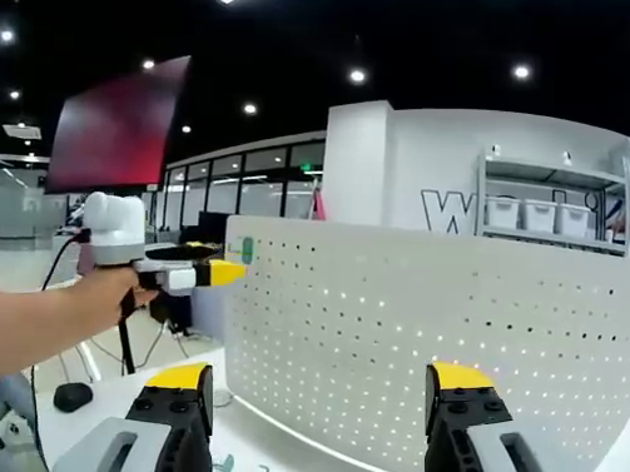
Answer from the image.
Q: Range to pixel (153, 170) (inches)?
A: Somewhere near 19.9in.
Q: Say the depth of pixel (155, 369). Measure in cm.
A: Its depth is about 48.7cm.
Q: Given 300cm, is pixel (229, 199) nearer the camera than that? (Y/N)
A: N
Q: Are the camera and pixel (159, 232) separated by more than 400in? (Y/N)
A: N
